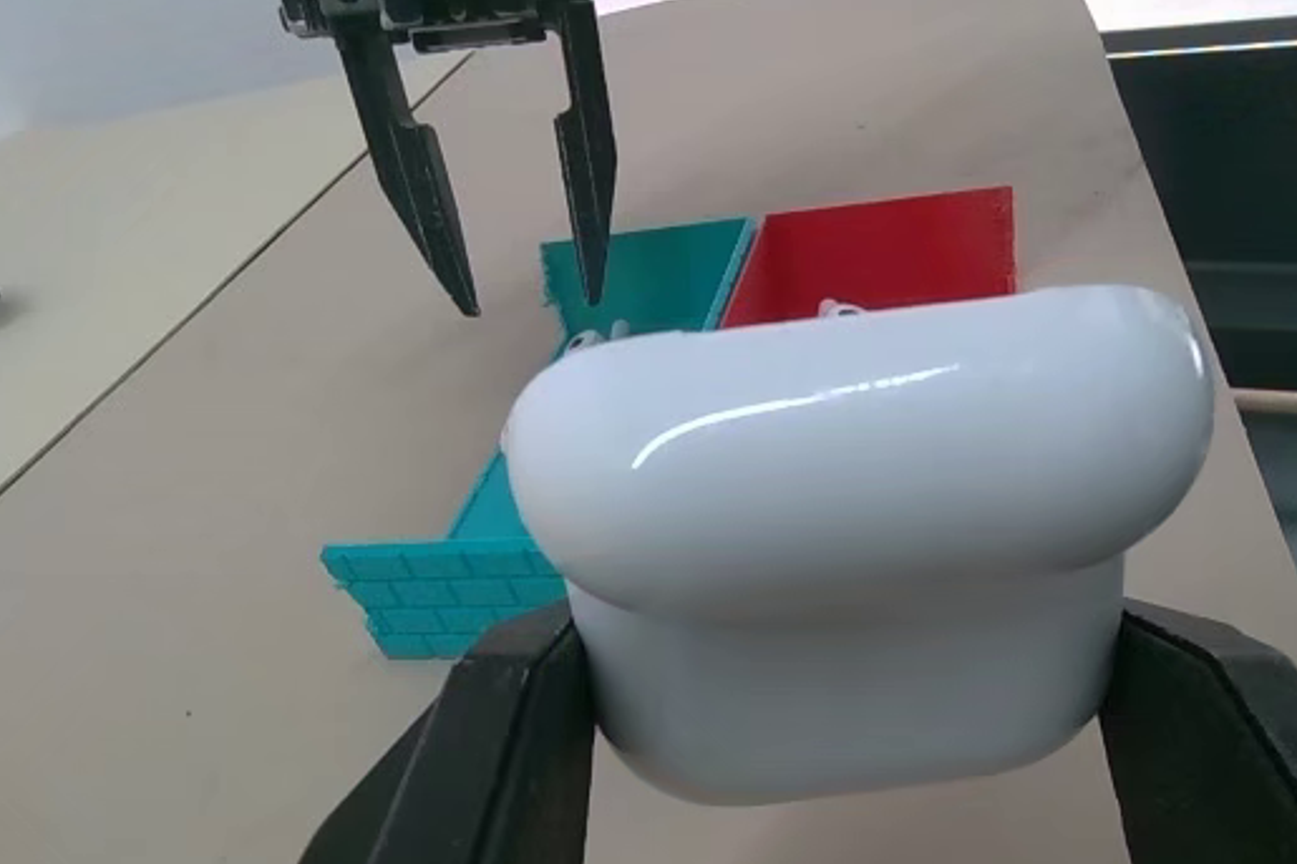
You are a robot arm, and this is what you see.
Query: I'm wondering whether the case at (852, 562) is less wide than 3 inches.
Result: Yes.
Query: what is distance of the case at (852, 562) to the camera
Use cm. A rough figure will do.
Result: Looks like 7 centimeters.
